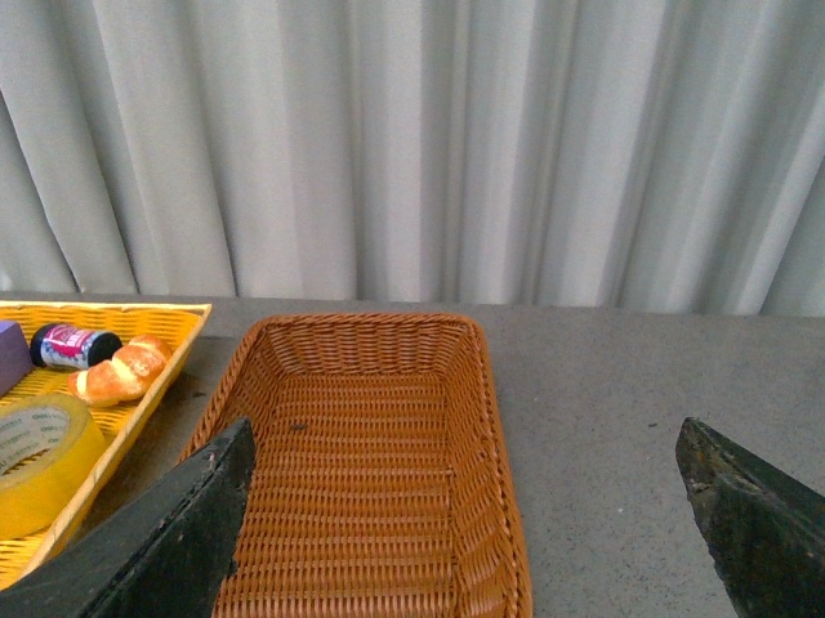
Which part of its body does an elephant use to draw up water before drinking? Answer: An elephant uses its trunk to draw up water.
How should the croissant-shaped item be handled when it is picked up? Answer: It should be gripped gently around its middle so that it is not crushed.
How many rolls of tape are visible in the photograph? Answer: One roll.
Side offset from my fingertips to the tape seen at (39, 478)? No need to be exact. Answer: Left 283 mm.
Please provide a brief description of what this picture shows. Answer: The picture shows an empty brown basket on a grey speckled surface, with a yellow basket of assorted items to its left and a pale curtain behind.
